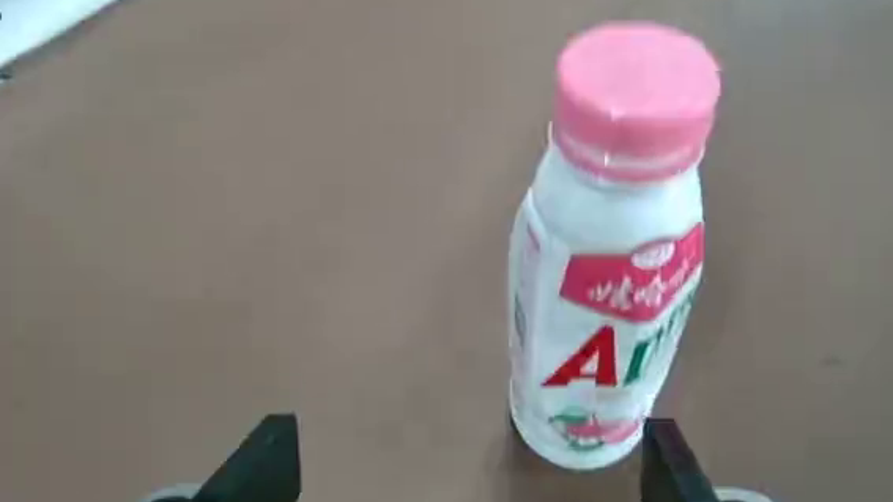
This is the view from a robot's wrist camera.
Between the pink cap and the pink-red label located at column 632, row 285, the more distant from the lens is the pink-red label.
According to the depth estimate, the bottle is 0.163 m from the camera.
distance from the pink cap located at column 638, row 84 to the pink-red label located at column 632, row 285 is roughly 0.058 m
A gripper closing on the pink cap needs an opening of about 0.036 m.
